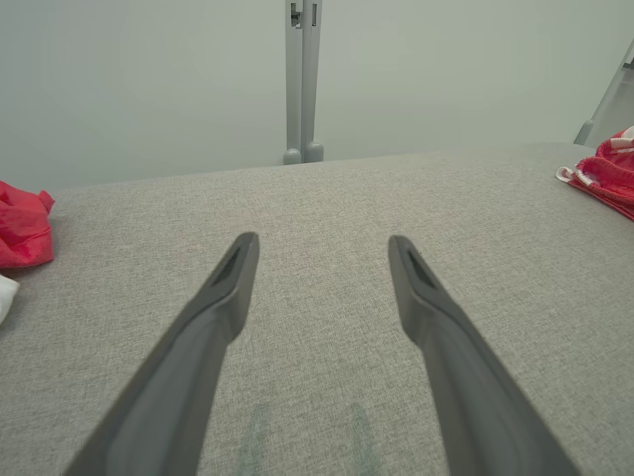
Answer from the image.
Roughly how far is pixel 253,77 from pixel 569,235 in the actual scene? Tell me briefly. Estimated: 512 mm.
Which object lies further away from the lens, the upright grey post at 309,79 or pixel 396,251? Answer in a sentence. That would be the upright grey post at 309,79.
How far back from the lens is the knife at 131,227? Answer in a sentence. This photo doesn't show any knife.
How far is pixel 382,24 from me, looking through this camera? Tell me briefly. Maybe 578 mm.
